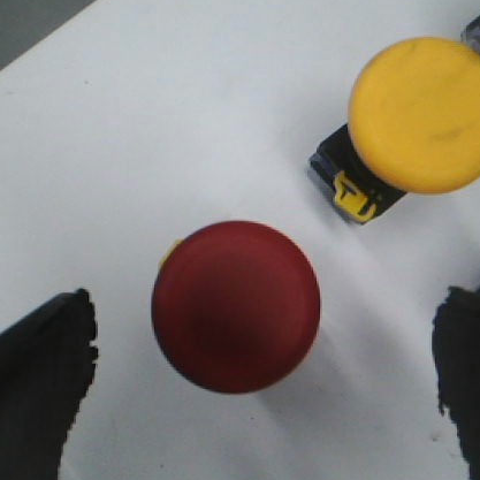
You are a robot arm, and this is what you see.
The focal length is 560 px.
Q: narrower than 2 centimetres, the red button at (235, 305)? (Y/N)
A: N
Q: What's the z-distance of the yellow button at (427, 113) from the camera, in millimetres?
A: About 135 millimetres from the camera.
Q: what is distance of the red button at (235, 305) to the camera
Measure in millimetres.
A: It's roughly 127 millimetres from the lens.
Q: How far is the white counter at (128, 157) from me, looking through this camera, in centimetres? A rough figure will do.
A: About 21 centimetres.
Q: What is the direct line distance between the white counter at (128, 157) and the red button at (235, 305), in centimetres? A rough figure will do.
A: Looks like 10 centimetres.
